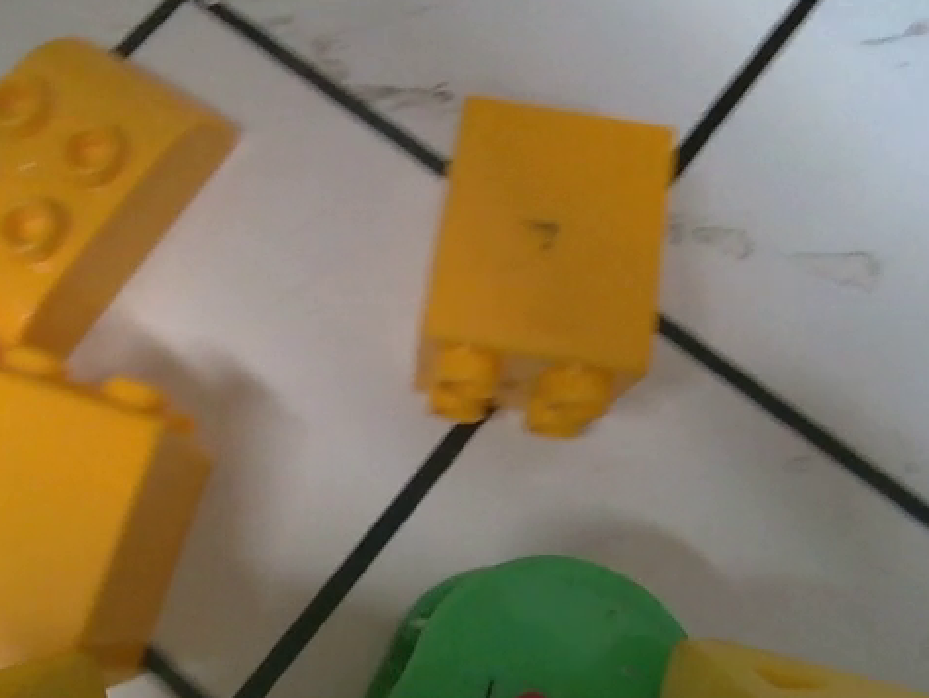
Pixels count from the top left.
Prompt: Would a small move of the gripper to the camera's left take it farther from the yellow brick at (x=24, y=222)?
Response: No.

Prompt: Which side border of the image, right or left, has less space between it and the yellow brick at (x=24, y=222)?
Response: Left.

